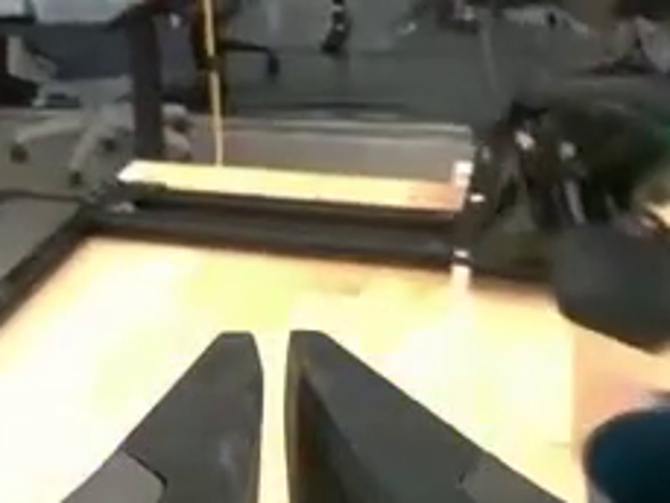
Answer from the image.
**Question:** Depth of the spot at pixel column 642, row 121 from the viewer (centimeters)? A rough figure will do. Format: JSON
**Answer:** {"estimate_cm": 41}

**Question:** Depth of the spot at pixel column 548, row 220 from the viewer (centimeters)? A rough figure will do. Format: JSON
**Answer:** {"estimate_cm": 47}

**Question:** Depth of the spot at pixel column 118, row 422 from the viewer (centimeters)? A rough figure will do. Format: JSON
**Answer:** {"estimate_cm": 59}

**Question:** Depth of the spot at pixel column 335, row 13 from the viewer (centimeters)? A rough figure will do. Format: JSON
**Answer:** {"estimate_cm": 424}

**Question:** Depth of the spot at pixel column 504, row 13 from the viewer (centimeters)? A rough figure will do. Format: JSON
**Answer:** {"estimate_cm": 127}

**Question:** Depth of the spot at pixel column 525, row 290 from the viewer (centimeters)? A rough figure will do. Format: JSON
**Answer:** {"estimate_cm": 75}

